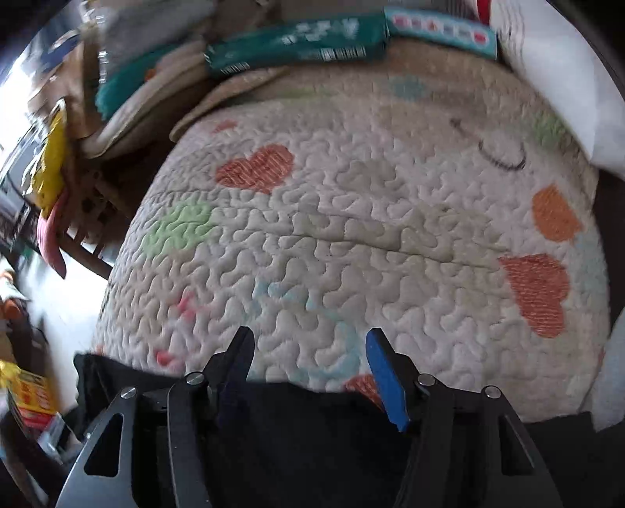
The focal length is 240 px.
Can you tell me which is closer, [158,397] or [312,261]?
[158,397]

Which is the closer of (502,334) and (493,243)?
(502,334)

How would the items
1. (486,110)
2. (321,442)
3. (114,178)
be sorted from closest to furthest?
(321,442) < (486,110) < (114,178)

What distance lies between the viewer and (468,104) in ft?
0.738

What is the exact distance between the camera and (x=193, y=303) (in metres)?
0.188

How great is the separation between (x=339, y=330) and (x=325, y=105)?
277 mm

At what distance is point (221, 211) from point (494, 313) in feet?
0.830

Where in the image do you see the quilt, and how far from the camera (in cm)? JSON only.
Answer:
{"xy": [351, 234], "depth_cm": 18.5}

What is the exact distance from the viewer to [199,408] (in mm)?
61

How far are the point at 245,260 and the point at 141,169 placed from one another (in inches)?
45.13

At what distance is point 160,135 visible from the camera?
38.8 centimetres

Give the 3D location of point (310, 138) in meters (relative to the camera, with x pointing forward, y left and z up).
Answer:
(0.237, -0.002, 0.144)

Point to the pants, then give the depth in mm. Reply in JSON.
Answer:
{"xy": [312, 437], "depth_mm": 131}

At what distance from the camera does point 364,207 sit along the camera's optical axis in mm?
191

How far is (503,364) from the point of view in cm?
12.2

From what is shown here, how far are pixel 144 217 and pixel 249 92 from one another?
10.40 inches

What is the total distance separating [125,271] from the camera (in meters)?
0.212

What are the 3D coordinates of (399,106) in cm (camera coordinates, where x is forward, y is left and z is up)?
(24.2, -11.8, 21.1)

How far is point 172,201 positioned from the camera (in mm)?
237
